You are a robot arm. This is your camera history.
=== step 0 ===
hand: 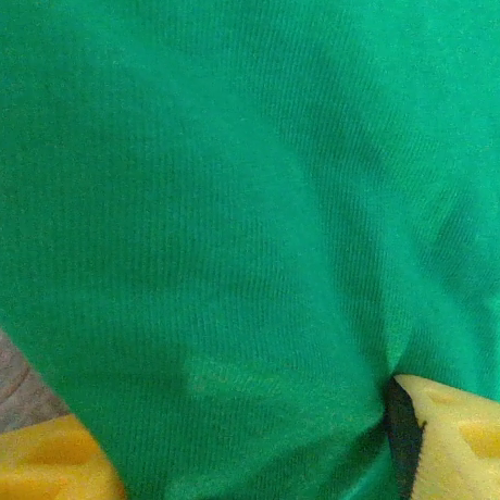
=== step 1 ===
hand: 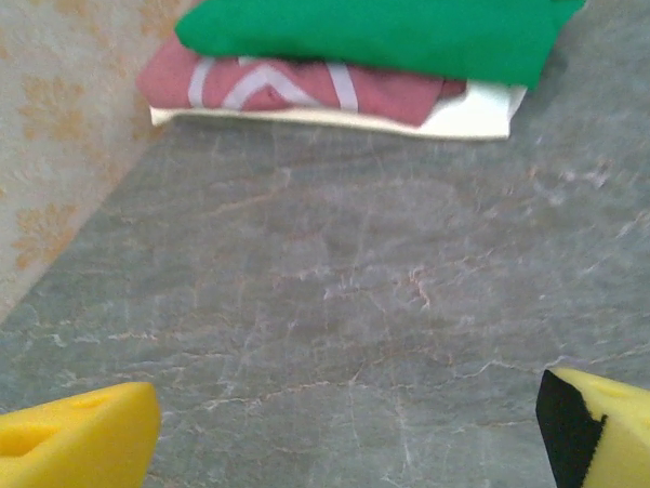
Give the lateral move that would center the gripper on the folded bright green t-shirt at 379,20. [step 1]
right: 1.8 cm
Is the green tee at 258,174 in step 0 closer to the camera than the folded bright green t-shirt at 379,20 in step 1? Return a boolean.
true
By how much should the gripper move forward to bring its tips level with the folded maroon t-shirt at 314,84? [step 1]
20.9 cm
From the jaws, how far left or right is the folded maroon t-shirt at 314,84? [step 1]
left: 2.1 cm
